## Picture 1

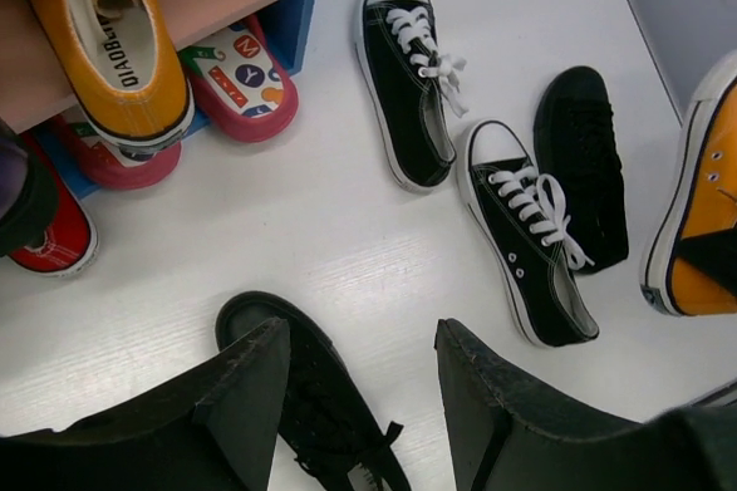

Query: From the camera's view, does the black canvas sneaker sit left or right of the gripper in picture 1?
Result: right
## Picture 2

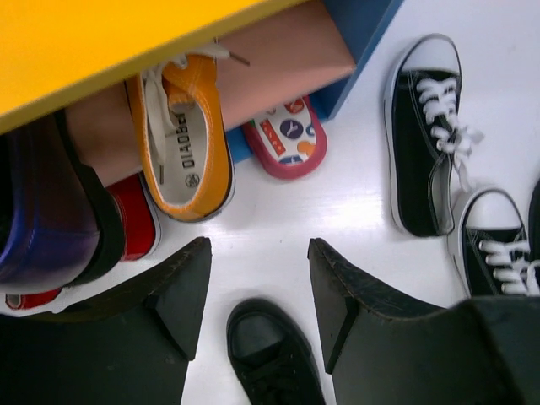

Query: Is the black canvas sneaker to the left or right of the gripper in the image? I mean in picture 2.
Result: right
